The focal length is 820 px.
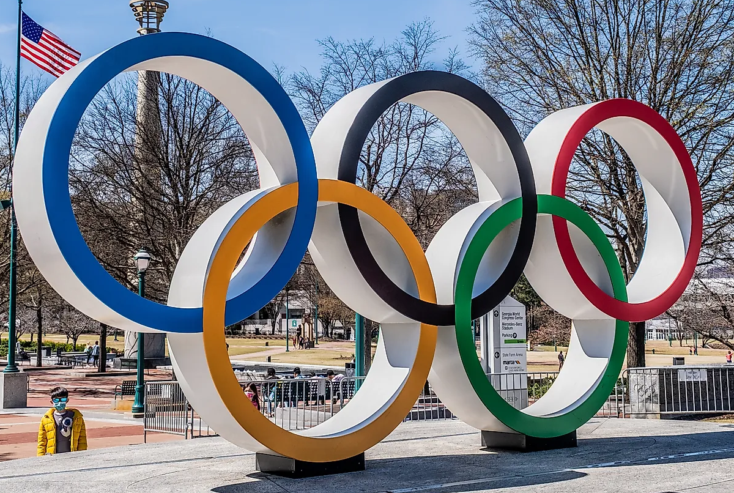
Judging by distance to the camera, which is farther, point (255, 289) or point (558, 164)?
point (558, 164)

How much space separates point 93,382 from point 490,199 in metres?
27.2

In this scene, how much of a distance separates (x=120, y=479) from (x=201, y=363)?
2.03m

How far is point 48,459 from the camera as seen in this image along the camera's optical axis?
10.5 metres

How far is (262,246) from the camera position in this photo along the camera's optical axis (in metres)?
9.15

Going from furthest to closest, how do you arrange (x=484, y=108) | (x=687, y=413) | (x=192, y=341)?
(x=687, y=413)
(x=484, y=108)
(x=192, y=341)

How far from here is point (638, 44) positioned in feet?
68.0

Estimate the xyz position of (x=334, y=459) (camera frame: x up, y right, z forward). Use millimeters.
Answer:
(-2333, -359, 9000)

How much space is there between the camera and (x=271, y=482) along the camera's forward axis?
881 centimetres

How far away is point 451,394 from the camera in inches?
409

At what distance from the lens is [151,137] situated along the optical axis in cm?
2619

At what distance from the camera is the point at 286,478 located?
9.00m

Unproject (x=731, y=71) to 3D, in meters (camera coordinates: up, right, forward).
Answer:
(4.26, 8.86, 19.69)

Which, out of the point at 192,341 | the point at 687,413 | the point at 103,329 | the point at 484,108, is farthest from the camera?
the point at 103,329

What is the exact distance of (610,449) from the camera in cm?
1083

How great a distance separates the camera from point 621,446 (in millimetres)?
11144

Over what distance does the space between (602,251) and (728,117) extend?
35.1 ft

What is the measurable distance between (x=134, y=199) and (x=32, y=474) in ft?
60.6

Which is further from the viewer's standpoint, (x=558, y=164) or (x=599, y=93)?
(x=599, y=93)

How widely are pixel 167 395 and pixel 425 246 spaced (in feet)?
33.9

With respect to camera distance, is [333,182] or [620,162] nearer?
[333,182]

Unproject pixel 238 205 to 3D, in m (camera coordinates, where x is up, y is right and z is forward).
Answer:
(0.43, -1.35, 8.64)

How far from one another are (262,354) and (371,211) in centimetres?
4815
